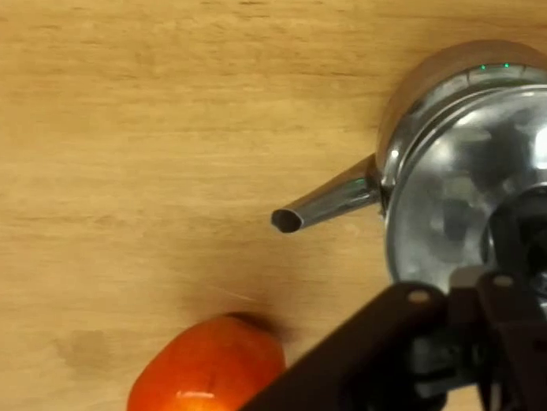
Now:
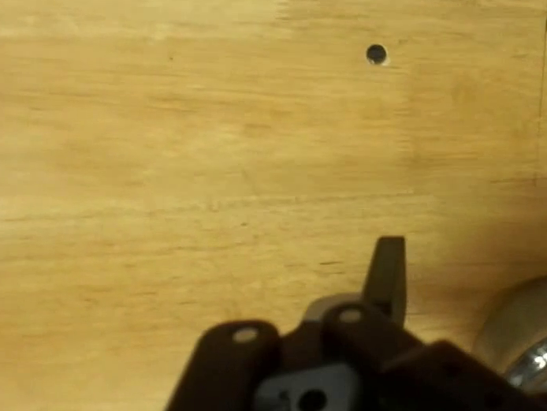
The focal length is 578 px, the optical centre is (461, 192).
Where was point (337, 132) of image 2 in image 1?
out of view
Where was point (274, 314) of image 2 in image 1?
[191, 62]
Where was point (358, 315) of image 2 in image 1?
on the gripper
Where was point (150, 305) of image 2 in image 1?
[51, 42]
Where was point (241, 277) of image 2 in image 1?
[152, 13]
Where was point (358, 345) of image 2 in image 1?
on the gripper
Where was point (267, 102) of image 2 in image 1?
out of view
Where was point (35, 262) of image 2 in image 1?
out of view
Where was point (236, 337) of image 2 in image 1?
on the gripper
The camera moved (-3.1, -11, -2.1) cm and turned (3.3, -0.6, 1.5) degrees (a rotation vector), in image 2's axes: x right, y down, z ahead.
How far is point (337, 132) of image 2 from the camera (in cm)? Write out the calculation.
In image 1: out of view, so can't triangulate
Depth by eye ~ 28.2 cm
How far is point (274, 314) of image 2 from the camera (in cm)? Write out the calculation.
In image 1: (191, 62)
Lens distortion: small
Without the rotation = (191, 62) rotated by (-3.3, 0.6, -1.5) degrees = (198, 104)
Disparity in y = 104 - 314 = -210 px
Pixels from centre = 104 - 192 = -88 px
Depth = (focal length * move down - pixels from centre * move ahead) / disparity = (578 * (-11) - (-88) * (-2.1)) / (-210) = (-6358 - 184.8) / (-210) = -6542.8 / (-210) = 31.2 cm
